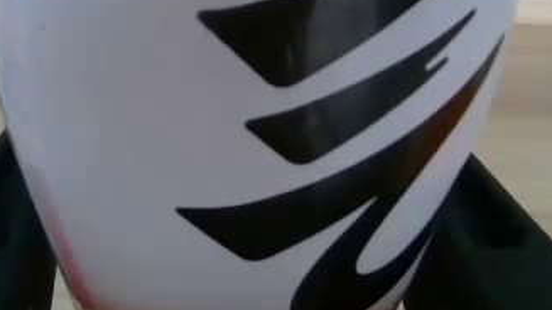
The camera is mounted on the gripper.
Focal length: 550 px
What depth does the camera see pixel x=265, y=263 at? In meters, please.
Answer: 0.073 meters.
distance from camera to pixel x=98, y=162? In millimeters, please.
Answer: 64 millimeters.
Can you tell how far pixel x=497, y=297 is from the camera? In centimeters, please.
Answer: 8.1 centimeters.
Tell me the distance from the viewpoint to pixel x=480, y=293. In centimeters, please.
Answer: 8.2 centimeters.
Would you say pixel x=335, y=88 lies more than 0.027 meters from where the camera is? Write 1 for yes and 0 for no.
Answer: 1
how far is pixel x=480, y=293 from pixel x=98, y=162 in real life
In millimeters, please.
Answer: 54 millimeters.
